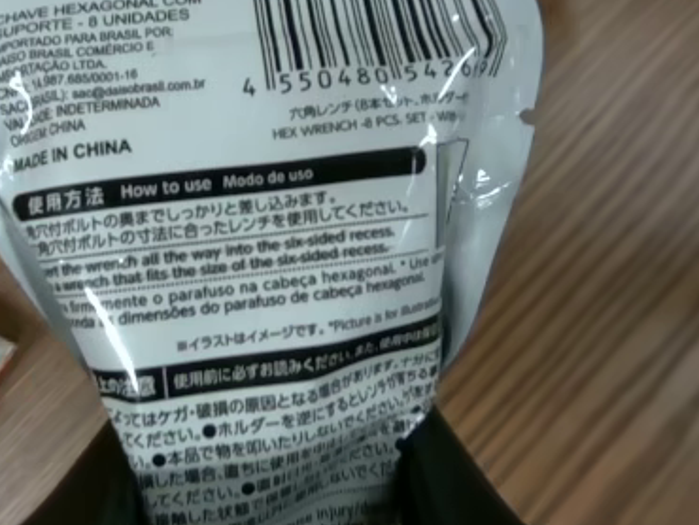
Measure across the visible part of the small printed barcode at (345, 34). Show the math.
Real span ≈ 3.1 cm
Endpoints: (259, 40), (503, 25)
Apparent span = √((503 - 259)² + (40 - 25)²) = 244 px
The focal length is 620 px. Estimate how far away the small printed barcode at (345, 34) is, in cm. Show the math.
Depth = focal length × real span / apparent span = 620 × 3.1 / 244 = 7.9 cm
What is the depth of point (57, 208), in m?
0.067
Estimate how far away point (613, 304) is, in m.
0.271
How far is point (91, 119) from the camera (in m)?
0.067
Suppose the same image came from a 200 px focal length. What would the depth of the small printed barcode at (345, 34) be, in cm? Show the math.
Depth = focal length × real span / apparent span = 200 × 3.1 / 244 = 2.5 cm
